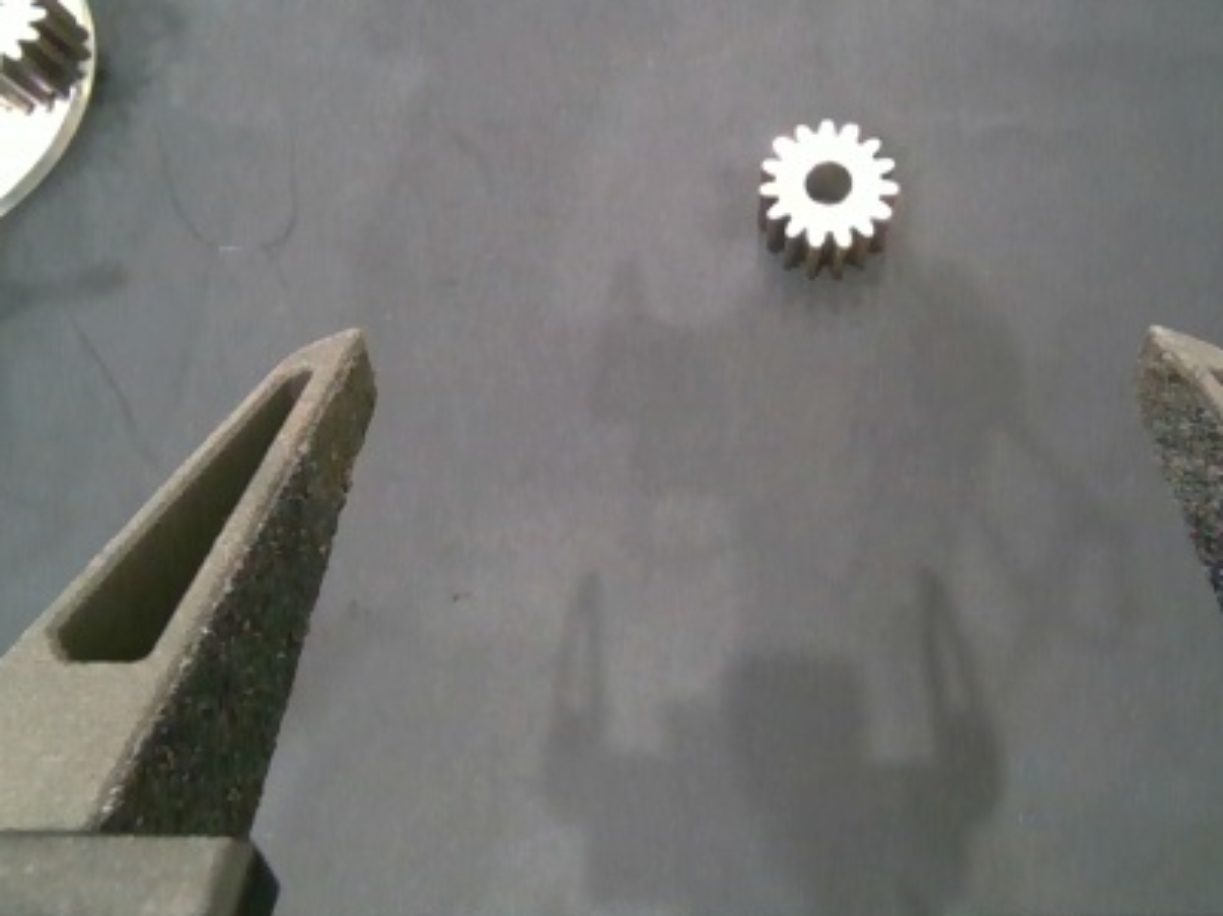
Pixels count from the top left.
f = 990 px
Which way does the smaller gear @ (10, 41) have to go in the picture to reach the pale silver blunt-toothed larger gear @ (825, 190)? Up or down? down
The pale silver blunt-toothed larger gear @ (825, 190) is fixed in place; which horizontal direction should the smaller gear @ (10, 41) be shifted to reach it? right
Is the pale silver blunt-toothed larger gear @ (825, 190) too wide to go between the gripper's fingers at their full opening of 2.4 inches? no
